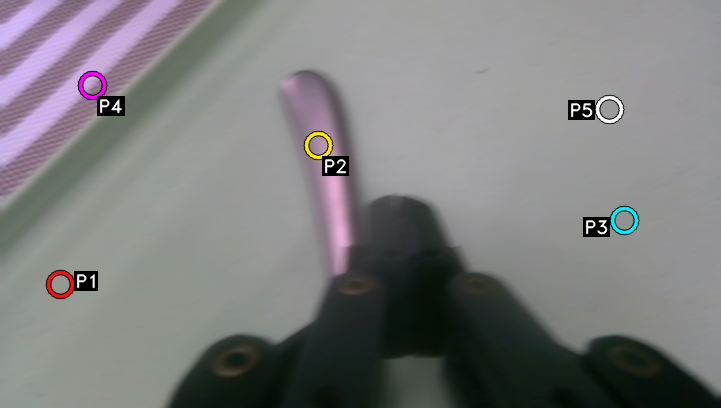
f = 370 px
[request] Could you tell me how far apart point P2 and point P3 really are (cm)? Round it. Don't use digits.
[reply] ten centimetres
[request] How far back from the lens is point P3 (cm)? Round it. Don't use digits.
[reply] twelve centimetres
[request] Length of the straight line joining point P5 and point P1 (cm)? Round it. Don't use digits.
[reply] nineteen centimetres
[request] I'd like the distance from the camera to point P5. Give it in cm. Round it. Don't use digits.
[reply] thirteen centimetres
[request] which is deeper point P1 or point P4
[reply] point P4
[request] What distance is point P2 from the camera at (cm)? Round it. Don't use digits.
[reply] thirteen centimetres
